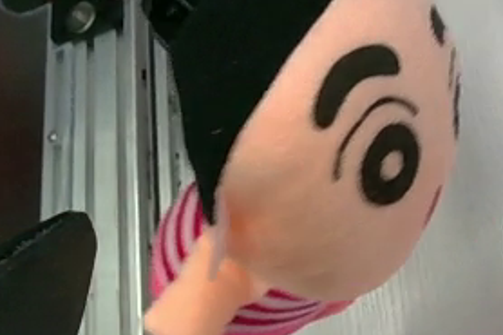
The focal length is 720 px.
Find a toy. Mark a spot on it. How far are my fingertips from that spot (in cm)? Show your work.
Where the fingertips would meet: at (297, 225), depth ~ 14.9 cm
Toy: at (315, 71), depth ~ 17.6 cm
Ahead = object depth - fingertip depth = 17.6 - 14.9 = 2.7 cm
Right of the fingertips ~ 0.4 cm
Down from the fingertips ~ -3.4 cm
Distance = sqrt(ahead**2 + right**2 + down**2) = sqrt(2.7**2 + 0.4**2 + (-3.4)**2) = 4.4 cm
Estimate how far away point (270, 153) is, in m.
0.174
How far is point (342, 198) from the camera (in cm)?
18.4
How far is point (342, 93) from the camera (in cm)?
17.8
